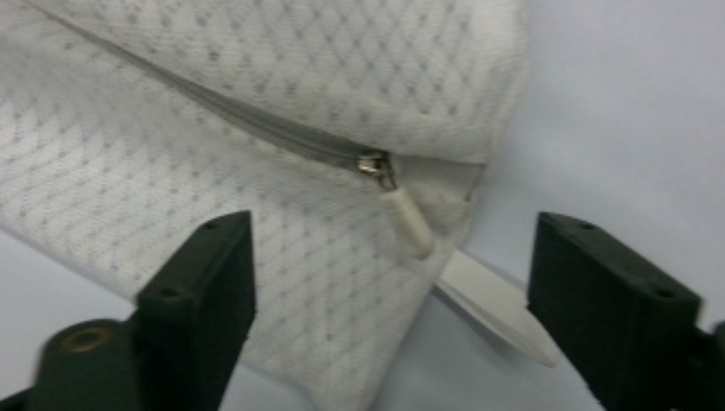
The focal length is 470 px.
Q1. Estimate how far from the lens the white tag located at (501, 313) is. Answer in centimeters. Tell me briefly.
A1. Its depth is about 13.2 cm.

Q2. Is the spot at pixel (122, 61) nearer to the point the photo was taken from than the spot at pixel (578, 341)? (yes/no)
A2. No.

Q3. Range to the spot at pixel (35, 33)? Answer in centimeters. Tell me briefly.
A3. Roughly 13.3 cm.

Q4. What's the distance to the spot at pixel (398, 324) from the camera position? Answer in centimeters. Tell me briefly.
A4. It's roughly 13.0 cm from the lens.

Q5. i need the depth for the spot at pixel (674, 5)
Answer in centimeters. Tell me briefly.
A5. Depth: 14.2 cm.

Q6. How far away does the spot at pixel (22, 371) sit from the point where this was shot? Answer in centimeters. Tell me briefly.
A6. Somewhere near 13.1 cm.

